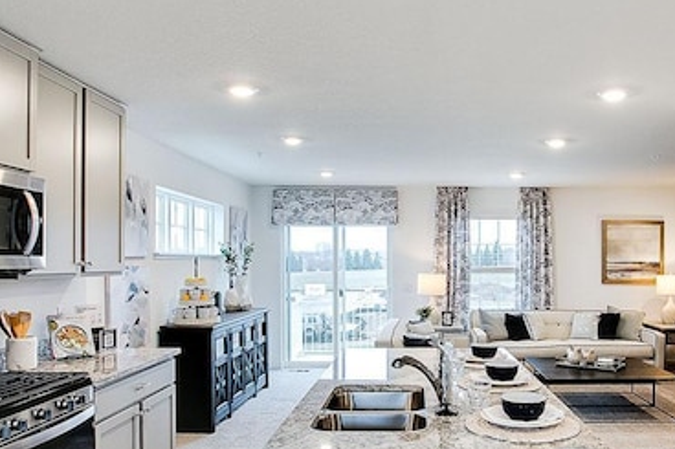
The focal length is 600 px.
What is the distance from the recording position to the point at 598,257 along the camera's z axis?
7.73m

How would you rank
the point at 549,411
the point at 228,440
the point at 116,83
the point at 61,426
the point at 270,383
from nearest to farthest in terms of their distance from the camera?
the point at 549,411 → the point at 61,426 → the point at 116,83 → the point at 228,440 → the point at 270,383

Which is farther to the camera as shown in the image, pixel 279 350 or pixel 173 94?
pixel 279 350

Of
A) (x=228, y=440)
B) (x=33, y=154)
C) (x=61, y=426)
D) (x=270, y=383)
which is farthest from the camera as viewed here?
(x=270, y=383)

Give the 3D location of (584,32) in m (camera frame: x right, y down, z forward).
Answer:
(1.04, -0.80, 2.53)

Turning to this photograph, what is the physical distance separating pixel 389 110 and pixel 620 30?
1.69 m

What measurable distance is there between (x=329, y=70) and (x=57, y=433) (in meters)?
2.05

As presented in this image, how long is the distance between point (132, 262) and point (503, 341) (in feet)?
14.0

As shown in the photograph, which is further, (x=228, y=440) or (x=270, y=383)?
(x=270, y=383)

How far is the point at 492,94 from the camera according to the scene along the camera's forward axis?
11.4 feet

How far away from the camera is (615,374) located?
5.27 meters

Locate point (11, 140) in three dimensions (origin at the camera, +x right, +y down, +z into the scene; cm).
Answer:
(-138, -35, 277)

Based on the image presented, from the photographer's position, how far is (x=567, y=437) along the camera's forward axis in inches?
65.0

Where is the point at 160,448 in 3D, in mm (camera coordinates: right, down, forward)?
(-1032, 1322, 3559)

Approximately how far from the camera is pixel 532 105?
3.71 metres

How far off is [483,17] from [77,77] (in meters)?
2.18

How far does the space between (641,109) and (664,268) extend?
15.8ft

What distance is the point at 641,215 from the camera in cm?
774

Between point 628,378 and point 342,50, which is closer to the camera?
point 342,50

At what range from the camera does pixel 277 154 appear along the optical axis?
18.5 feet

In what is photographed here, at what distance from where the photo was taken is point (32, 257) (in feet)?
9.27

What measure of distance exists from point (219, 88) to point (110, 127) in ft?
2.49

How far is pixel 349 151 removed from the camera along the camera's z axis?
5415 mm
